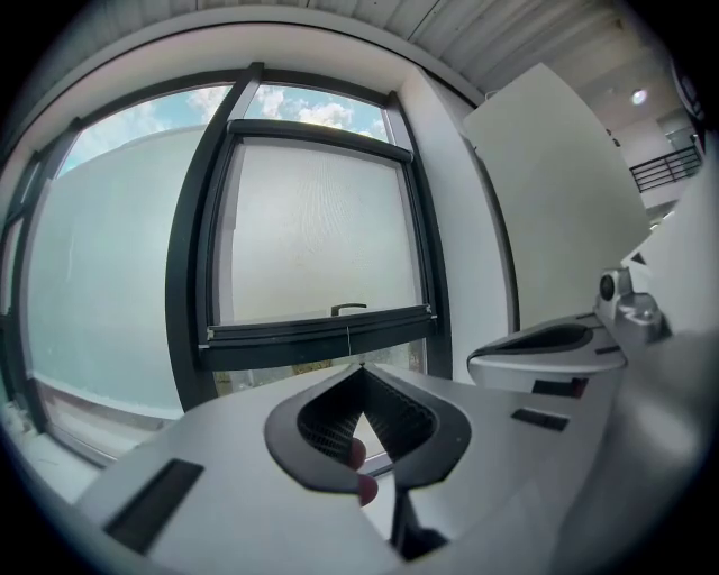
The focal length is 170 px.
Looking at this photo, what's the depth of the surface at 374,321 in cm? 57.2
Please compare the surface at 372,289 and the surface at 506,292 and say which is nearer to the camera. surface at 506,292
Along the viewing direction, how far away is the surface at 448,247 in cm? 65.2
